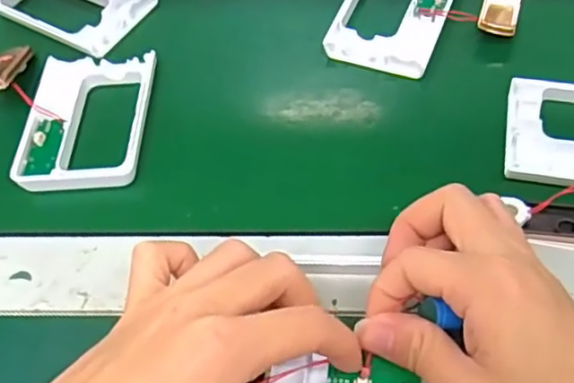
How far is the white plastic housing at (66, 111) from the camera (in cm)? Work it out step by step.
Edges: (10, 179), (155, 52)
Physical span: about 11.4 cm
Apparent span = sqrt((155 - 10)^2 + (179 - 52)^2) = 193 px
Focal length: about 620 px
Distance from the camera = focal length * physical span / apparent span = 620 * 11.4 / 193 = 36.6 cm
